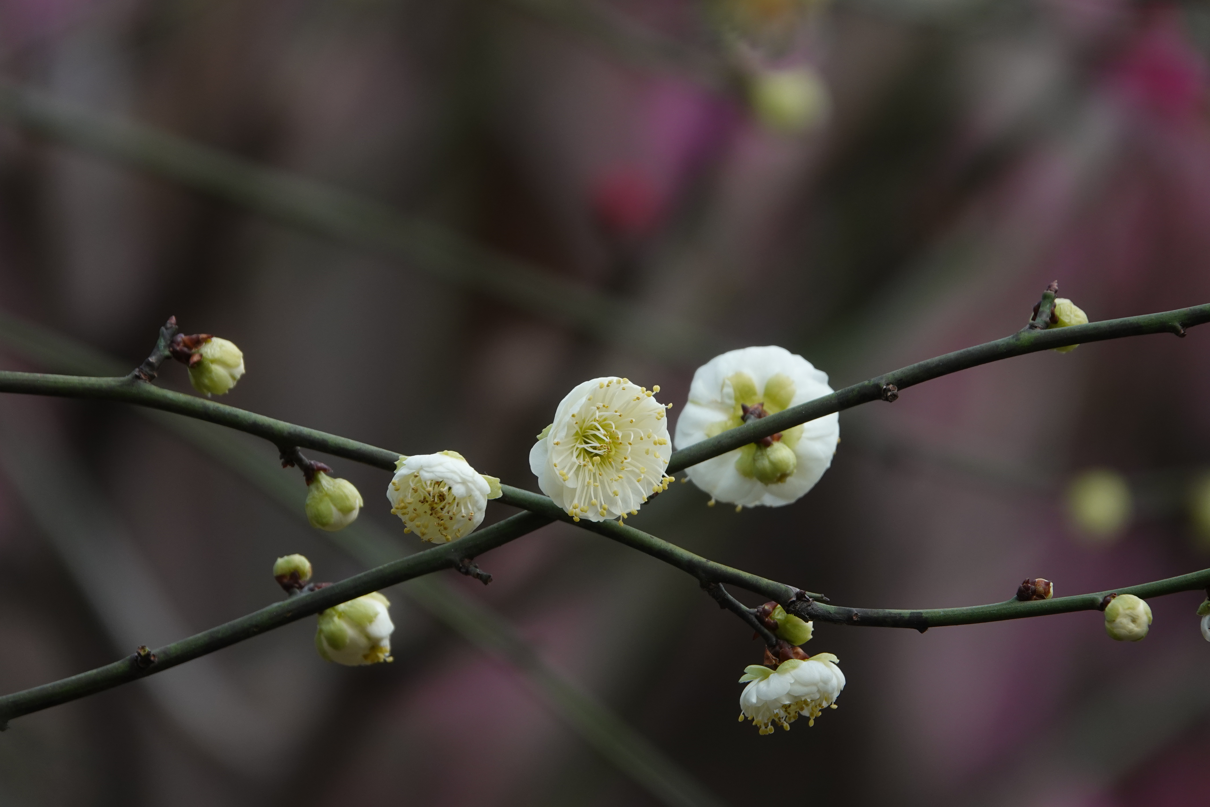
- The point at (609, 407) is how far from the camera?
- Looks like 18.0 cm.
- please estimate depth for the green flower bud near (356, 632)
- It's roughly 17.4 cm from the lens.
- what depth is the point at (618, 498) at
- I'd say 17.3 cm.
